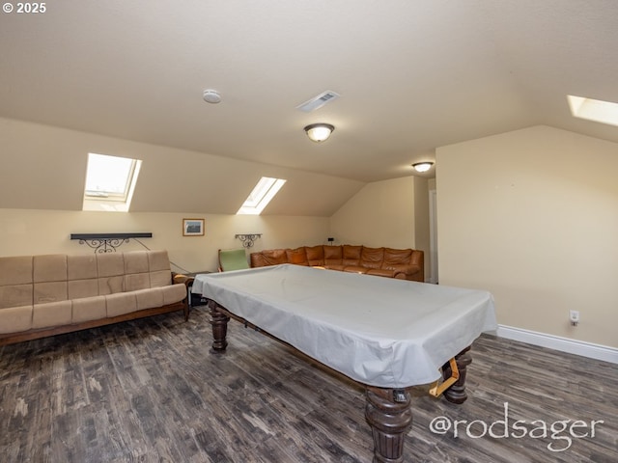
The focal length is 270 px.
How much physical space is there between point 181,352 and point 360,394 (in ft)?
6.56

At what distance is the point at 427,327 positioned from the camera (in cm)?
137

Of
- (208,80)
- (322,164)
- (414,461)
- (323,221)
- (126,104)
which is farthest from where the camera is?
(323,221)

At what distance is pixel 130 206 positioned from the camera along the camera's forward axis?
4.30m

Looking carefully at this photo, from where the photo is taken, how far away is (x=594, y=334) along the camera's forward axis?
2721 mm

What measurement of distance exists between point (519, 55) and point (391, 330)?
5.94ft

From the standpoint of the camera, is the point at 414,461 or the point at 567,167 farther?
the point at 567,167

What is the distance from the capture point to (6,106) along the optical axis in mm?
2375

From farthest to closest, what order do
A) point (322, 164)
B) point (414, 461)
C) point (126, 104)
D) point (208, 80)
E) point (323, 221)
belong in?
point (323, 221)
point (322, 164)
point (126, 104)
point (208, 80)
point (414, 461)

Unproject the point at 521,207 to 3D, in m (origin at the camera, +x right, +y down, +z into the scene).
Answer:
(2.51, -0.28, 3.14)

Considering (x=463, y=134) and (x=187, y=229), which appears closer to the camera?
(x=463, y=134)

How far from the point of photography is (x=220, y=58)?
173 cm

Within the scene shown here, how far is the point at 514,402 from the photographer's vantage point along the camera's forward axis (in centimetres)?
204

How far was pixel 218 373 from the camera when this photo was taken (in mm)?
2498

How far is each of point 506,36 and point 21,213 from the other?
544 cm

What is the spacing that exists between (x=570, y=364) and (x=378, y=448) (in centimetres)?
253

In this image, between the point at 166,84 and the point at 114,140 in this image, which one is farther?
the point at 114,140

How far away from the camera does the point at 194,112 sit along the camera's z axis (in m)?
2.57

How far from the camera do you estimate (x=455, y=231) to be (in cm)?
367

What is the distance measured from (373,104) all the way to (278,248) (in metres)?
4.49

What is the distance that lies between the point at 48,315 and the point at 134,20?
10.6 ft

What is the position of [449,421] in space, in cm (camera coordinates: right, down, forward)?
(98, 132, 185)

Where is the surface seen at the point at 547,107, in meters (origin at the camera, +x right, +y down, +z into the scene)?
(2.13, -1.11, 2.38)
